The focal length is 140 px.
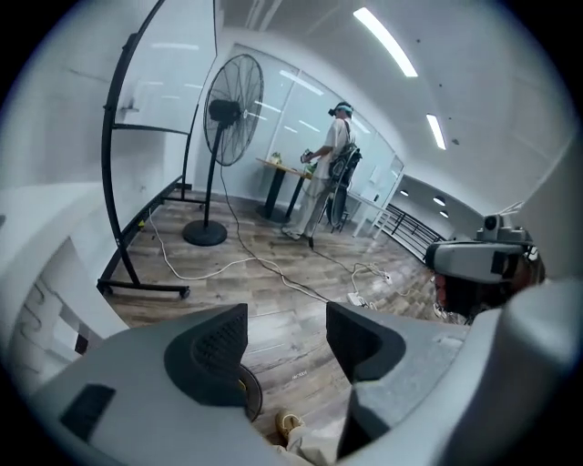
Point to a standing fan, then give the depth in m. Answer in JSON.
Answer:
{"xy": [223, 137], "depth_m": 0.838}

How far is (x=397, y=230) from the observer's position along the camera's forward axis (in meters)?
4.283

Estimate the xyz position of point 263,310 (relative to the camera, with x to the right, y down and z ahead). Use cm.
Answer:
(-17.5, 48.6, 79.9)

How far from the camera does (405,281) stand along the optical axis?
6.000 ft

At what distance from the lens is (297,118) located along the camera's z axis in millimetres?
1940

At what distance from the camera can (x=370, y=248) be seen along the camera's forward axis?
8.305 ft

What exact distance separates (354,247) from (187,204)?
2627 millimetres

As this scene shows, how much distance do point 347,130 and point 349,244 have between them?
1740 millimetres

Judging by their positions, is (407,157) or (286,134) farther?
(407,157)

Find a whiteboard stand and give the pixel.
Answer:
(138, 227)

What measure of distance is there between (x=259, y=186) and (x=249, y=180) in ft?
0.692

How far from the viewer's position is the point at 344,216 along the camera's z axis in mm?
2605

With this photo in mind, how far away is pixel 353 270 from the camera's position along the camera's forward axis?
62.76 inches

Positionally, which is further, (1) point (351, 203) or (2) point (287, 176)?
(1) point (351, 203)

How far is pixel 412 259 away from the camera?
3.081 m

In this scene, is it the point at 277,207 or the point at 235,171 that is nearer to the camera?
the point at 235,171

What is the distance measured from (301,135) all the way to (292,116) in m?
0.347

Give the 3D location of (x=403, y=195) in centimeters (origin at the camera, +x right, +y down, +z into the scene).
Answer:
(425.2, -149.6, 430.3)

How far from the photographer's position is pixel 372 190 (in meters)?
2.748
